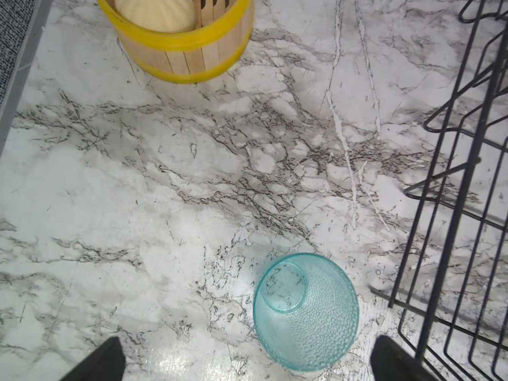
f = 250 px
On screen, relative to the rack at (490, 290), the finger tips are lower.
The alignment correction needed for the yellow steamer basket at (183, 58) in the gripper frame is 6.0 cm left and 10.2 cm up.
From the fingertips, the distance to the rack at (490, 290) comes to 33.9 cm.
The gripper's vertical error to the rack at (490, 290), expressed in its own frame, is 11.7 cm down.
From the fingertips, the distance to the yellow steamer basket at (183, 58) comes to 26.2 cm.
